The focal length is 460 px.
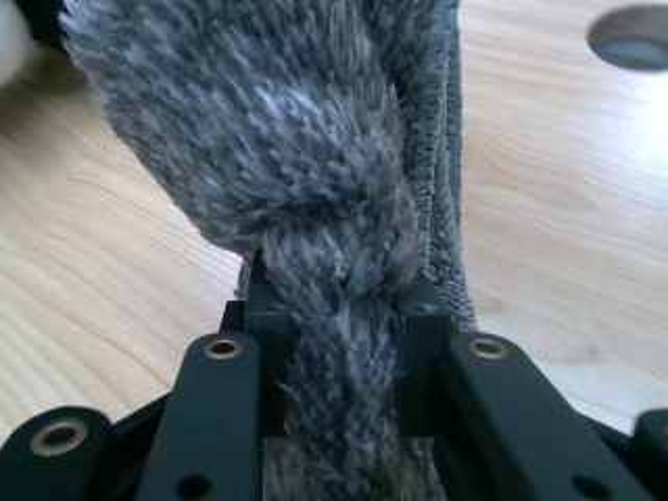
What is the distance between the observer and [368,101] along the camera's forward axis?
0.077 meters

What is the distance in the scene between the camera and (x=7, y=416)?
18.0 centimetres

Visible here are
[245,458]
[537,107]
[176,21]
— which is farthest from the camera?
[537,107]

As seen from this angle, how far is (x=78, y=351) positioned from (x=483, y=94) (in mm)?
226

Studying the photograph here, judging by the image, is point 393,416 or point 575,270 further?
point 575,270

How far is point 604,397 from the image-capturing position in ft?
0.518

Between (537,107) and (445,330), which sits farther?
(537,107)

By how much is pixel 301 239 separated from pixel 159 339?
13.6cm

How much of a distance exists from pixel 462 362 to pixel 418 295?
15 mm

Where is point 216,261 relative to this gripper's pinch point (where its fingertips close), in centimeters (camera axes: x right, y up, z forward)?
(-5.2, 0.1, 9.1)

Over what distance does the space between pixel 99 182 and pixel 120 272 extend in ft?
0.208

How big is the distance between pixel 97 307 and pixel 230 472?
181 mm

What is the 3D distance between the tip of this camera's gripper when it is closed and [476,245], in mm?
98

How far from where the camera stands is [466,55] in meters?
0.246

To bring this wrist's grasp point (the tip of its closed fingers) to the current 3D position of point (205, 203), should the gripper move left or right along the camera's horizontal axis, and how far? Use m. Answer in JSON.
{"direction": "left", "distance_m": 0.022}

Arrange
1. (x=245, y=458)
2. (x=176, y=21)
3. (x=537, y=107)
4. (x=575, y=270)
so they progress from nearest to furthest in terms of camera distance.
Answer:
(x=245, y=458), (x=176, y=21), (x=575, y=270), (x=537, y=107)

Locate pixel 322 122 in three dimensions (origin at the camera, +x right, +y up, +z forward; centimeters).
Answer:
(-0.2, 2.1, 7.4)

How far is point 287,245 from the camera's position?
0.079m

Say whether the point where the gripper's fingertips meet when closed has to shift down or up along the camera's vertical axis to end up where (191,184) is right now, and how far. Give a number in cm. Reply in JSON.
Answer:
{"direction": "up", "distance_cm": 1.9}

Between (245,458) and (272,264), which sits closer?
(245,458)

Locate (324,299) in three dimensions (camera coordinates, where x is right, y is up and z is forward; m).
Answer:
(-0.002, -0.008, 0.077)

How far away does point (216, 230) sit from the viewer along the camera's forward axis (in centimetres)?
8.6

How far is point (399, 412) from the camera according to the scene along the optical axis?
0.262 feet

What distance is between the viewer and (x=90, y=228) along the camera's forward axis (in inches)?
8.82

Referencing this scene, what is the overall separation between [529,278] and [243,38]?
0.485ft

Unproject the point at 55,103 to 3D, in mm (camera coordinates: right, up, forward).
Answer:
(-182, 97, 280)

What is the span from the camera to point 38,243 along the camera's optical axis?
22.4cm
